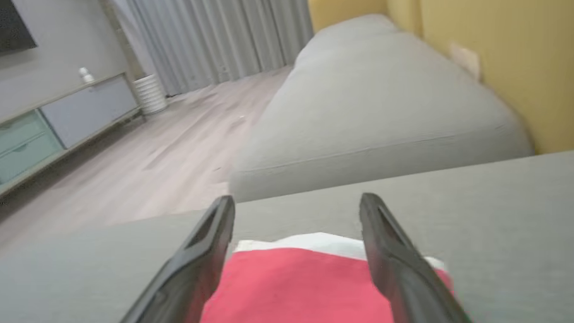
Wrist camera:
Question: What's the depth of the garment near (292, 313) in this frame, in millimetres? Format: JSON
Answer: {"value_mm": 182}

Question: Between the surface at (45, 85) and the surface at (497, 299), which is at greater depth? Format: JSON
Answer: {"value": "surface at (45, 85)"}

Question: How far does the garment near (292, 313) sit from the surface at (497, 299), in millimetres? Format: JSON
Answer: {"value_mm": 135}

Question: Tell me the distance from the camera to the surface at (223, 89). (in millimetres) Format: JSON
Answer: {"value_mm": 3500}

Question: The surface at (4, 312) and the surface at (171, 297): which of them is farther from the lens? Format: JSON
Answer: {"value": "surface at (4, 312)"}

